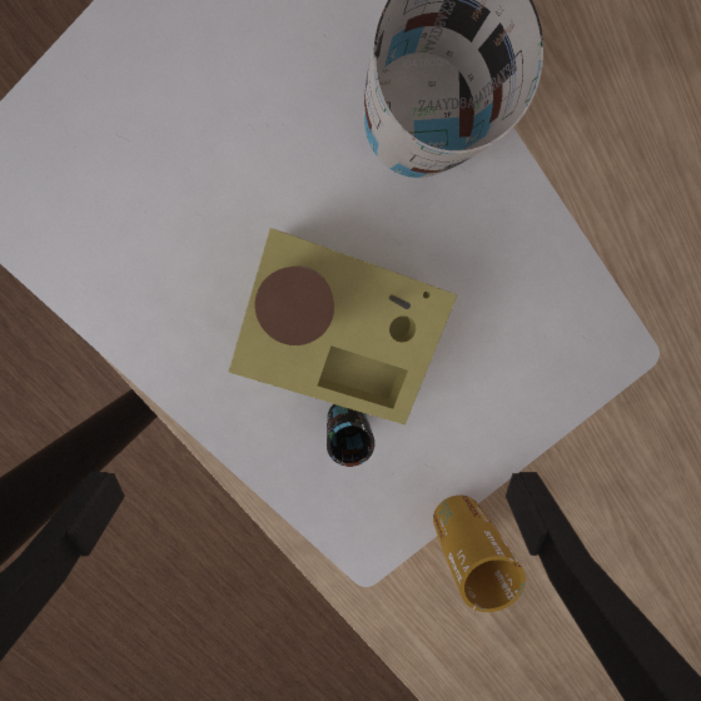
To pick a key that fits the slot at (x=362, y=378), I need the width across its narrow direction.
Approx. 3.6cm.
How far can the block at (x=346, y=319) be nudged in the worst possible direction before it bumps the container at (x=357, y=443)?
Approx. 1.4cm.
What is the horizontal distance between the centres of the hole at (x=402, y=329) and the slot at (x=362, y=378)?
Approx. 5.2cm.
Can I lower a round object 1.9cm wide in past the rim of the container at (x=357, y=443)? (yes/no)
Yes.
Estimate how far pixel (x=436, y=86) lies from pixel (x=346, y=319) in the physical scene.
Approx. 22.5cm.
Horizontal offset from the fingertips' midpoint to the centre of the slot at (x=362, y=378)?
Approx. 5.0cm.
